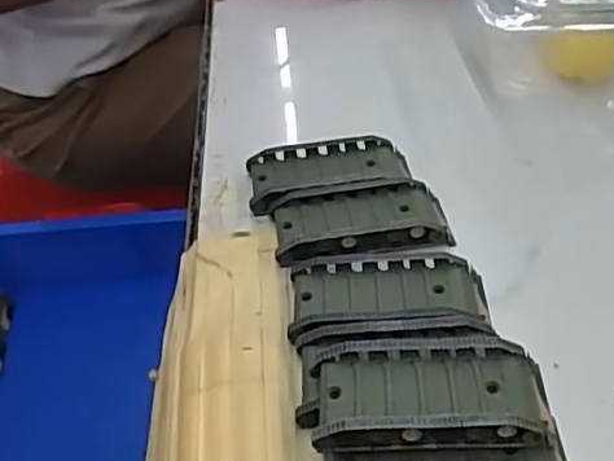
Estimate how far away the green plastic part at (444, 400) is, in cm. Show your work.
Endpoints: (318, 397), (543, 391)
True size ≈ 9.6 cm
Size in pixels = sqrt((543 - 318)^2 + (397 - 391)^2) = 225 px
Focal length ≈ 740 px
Depth = focal length * true size / size in pixels = 740 * 9.6 / 225 = 31.6 cm
